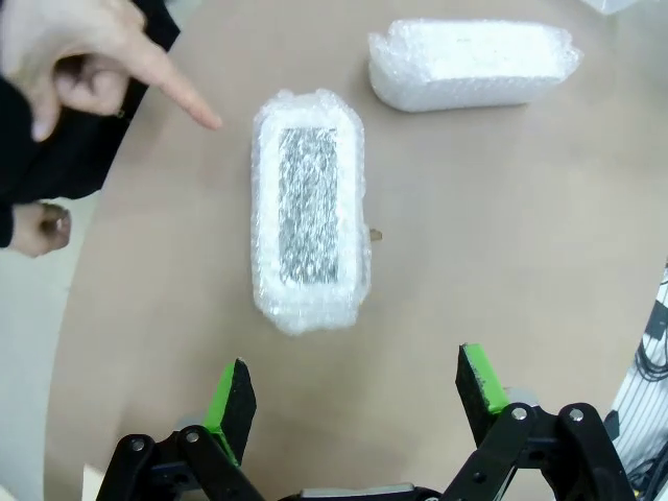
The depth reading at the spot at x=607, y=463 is 6.5 centimetres.
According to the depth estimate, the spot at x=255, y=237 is 26.0 centimetres from the camera.
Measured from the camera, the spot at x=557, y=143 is 31.7 centimetres away.
